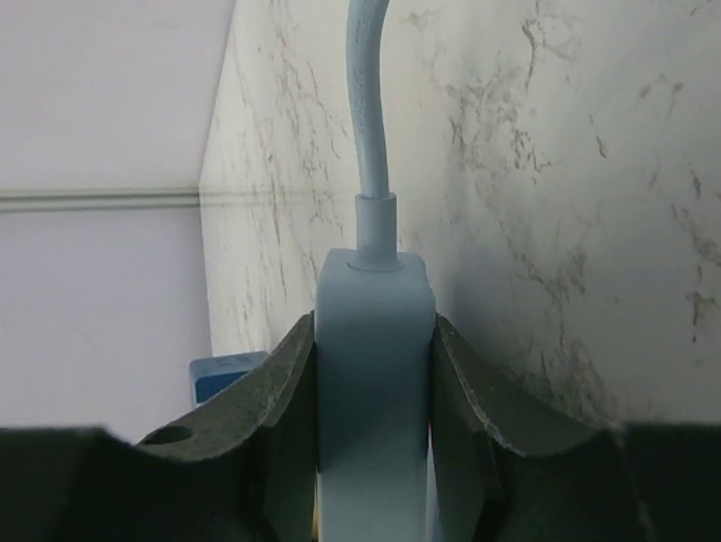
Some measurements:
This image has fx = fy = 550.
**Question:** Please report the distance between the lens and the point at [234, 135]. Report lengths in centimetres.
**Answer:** 51.8 centimetres.

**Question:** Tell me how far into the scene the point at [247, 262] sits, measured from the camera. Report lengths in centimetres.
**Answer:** 50.3 centimetres.

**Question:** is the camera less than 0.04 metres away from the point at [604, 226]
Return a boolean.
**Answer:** False

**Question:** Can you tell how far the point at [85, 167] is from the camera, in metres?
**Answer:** 0.798 metres.

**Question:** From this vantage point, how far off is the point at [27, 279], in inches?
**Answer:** 34.3 inches.

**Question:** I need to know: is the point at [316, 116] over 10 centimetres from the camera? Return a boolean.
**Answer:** True

